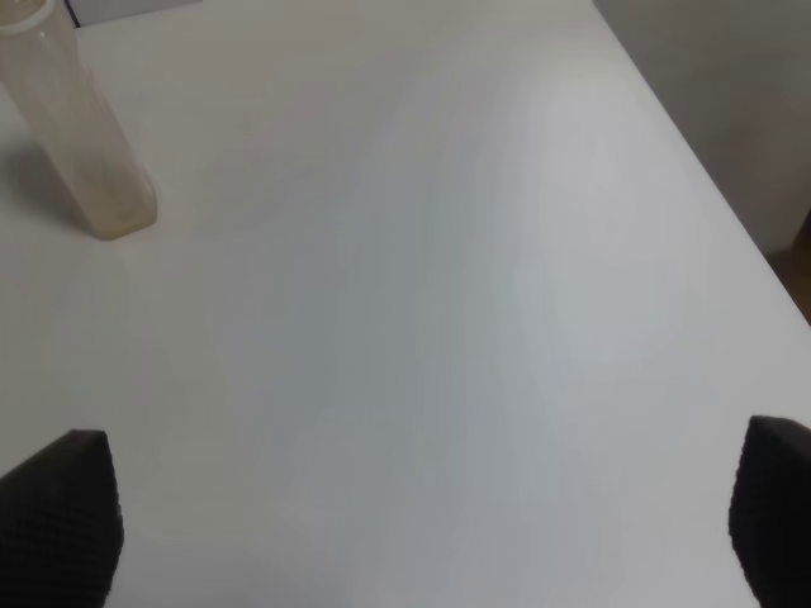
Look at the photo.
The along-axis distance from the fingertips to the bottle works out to 33cm.
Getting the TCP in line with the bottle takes 19cm left and 2cm up.
